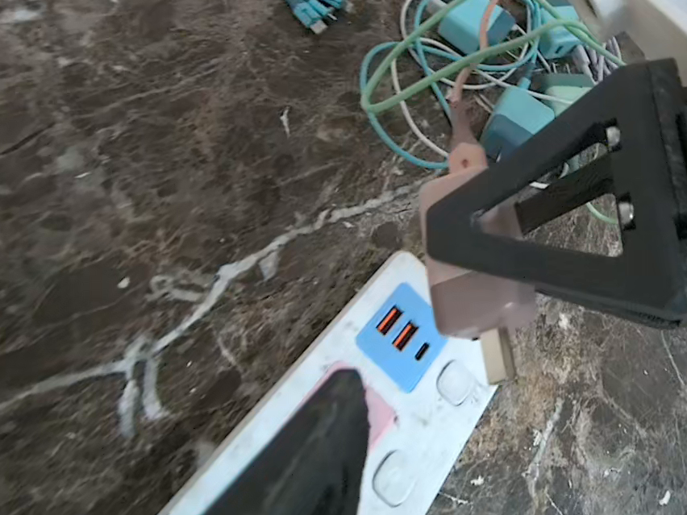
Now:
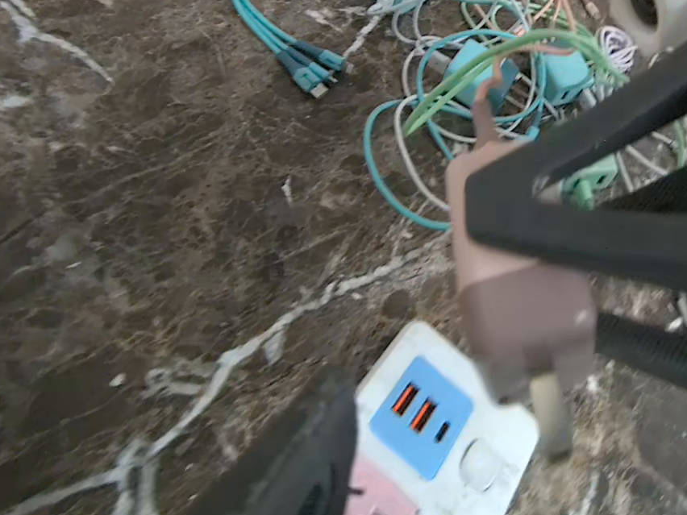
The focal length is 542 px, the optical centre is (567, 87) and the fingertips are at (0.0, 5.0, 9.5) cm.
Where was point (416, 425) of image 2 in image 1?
[398, 344]
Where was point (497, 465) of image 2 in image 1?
[471, 384]
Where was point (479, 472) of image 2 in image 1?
[454, 389]
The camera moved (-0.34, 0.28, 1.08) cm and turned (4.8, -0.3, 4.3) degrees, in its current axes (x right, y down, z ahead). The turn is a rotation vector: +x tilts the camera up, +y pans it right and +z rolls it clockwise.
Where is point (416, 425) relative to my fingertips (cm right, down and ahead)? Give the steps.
Same point in image 1: (398, 344)
Lens distortion: small, but non-square pixels can throw off triangulation
Depth ~ 22.7 cm
Right of the camera ~ -6.3 cm
Down from the camera ~ 13.3 cm
From the fingertips = (right, down, depth) - fingertips = (-6.3, 13.3, 22.7) - (0.0, 5.0, 9.5) = (-6.3, 8.3, 13.2) cm
Between the fingers? no
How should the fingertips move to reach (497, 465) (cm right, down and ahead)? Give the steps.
Same point in image 1: (471, 384)
Lens distortion: small, but non-square pixels can throw off triangulation
Depth ~ 23.2 cm
Right of the camera ~ -3.0 cm
Down from the camera ~ 15.2 cm
From the fingertips = (right, down, depth) - fingertips = (-3.0, 15.2, 23.2) - (0.0, 5.0, 9.5) = (-3.0, 10.2, 13.7) cm
Between the fingers? no
